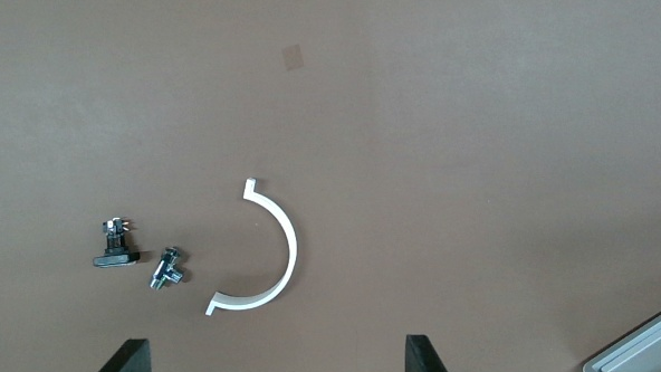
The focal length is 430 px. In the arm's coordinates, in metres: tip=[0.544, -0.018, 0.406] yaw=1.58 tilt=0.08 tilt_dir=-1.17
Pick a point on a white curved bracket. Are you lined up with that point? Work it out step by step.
White curved bracket: at (220, 301)
Going straight down, the gripper lands at: (323, 193)
Offset right in the image: about -0.140 m
Offset up in the image: about -0.141 m
Image right, in the arm's axes = (cos(yaw), sin(yaw)) = (cos(1.58), sin(1.58)) = (-0.009, 1.000)
Image up, in the arm's axes = (-sin(yaw), cos(yaw)) = (-1.000, -0.009)
Move = offset right * image right + offset up * image up = -0.140 * (-0.009, 1.000) + (-0.141) * (-1.000, -0.009) = (0.142, -0.139) m
New position = tip + move = (0.544, -0.018) + (0.142, -0.139) = (0.686, -0.157) m
Length of the move = sqrt(0.142^2 + (-0.139)^2) = 0.199 m
Lined up (within 0.02 m)? 0.199 >= 0.02, so no
